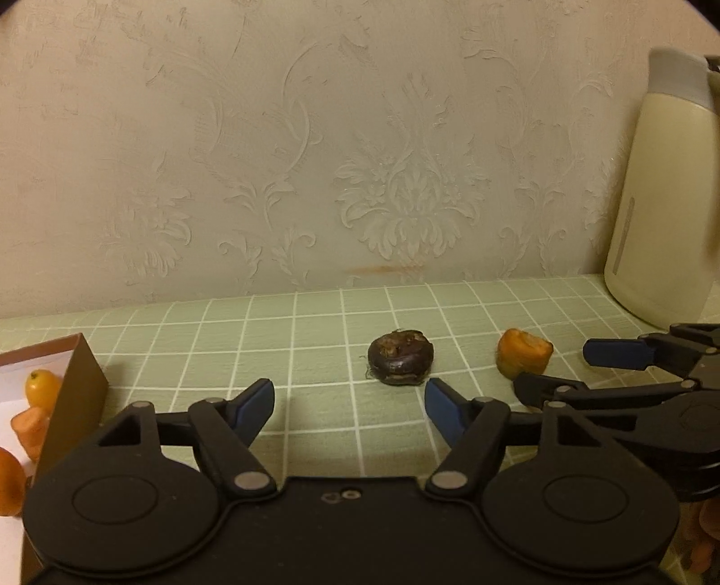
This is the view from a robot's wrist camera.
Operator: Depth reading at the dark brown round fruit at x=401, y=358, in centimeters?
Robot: approximately 19.0 centimeters
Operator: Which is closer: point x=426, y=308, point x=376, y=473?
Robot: point x=376, y=473
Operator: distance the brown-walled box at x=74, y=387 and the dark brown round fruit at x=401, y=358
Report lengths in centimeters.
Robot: approximately 19.8 centimeters
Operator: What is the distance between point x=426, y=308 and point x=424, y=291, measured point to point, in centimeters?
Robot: approximately 2.5 centimeters
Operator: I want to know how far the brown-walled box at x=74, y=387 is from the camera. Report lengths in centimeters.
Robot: approximately 14.1 centimeters
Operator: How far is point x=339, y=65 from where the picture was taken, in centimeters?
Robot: approximately 21.4 centimeters
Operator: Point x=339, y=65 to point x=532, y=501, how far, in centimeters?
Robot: approximately 28.2 centimeters
